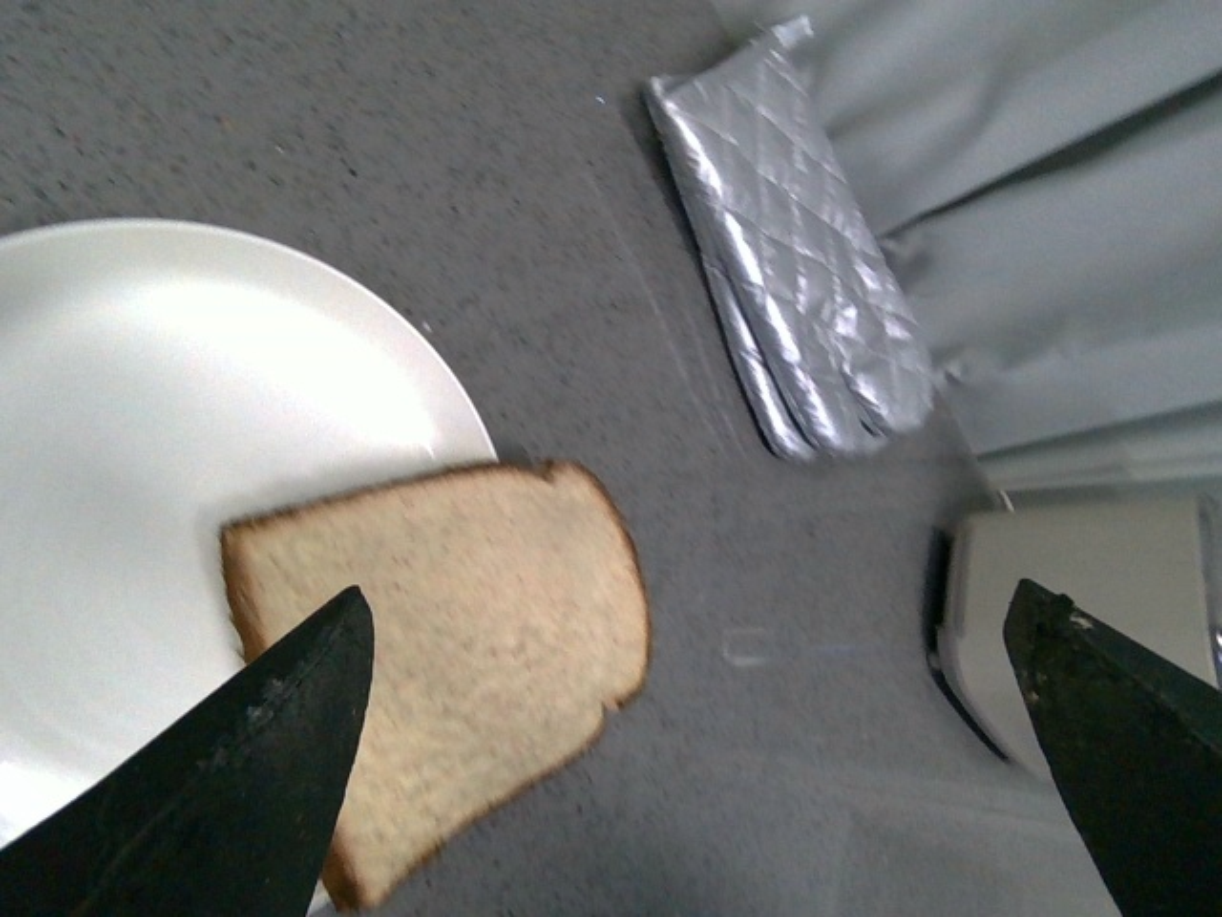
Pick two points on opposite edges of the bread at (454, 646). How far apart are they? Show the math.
True size ≈ 10.3 cm
Edge pixels: (398, 483), (507, 797)
Size in the image = √((507 − 398)² + (797 − 483)²) = 332 px
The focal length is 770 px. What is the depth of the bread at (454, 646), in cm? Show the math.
Distance from the camera = focal length × true size ÷ size in the image = 770 × 10.3 ÷ 332 = 23.9 cm
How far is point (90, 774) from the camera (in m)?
0.18
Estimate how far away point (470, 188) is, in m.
0.30
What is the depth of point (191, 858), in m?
0.06
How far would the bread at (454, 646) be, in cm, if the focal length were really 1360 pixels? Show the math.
Distance from the camera = focal length × true size ÷ size in the image = 1360 × 10.3 ÷ 332 = 42.2 cm
